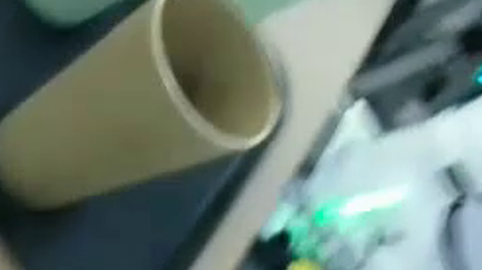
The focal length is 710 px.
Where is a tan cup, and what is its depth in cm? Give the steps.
Pixel: (132, 98)
Edge pixels: (85, 54), (182, 172)
Span in pixels = √((182 − 85)² + (172 − 54)²) = 153 px
Real span ≈ 7.5 cm
Depth = focal length × real span / span in pixels = 710 × 7.5 / 153 = 34.8 cm
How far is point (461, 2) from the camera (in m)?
2.38
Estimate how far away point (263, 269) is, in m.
0.78
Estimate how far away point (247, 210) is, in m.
0.57
